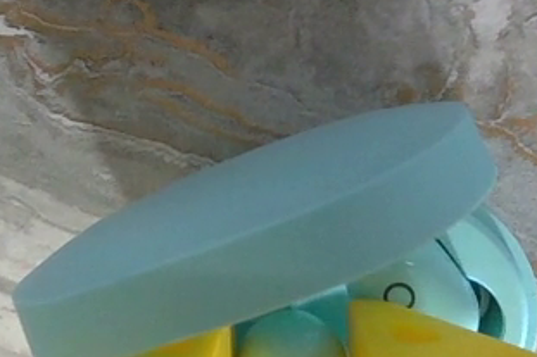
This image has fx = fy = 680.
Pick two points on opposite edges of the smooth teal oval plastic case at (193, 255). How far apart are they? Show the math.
True size ≈ 5.4 cm
Opposite edges: (21, 318), (485, 150)
Size in pixels = sqrt((485 - 21)^2 + (318 - 150)^2) = 493 px
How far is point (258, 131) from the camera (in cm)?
11.5
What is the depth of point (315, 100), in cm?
11.3
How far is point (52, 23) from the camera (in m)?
0.119
